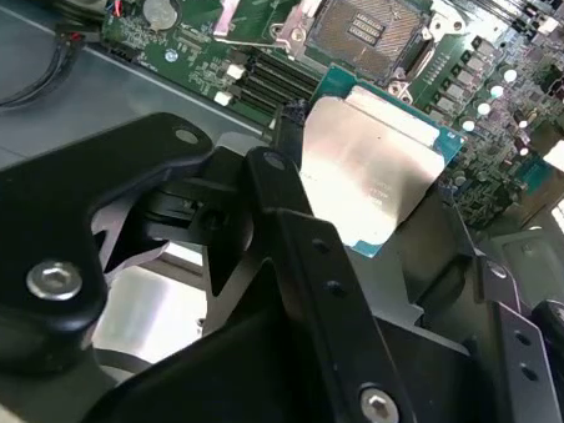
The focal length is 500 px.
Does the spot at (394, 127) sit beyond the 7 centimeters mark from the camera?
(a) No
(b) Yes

b

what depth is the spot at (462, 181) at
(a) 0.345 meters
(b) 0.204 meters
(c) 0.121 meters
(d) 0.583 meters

a

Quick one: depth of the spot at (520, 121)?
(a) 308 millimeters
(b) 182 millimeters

a

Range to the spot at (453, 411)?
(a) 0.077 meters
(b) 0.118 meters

a

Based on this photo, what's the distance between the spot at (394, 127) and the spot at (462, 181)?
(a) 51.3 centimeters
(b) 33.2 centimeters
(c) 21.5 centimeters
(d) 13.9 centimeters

c

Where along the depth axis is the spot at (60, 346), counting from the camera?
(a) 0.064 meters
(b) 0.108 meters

a

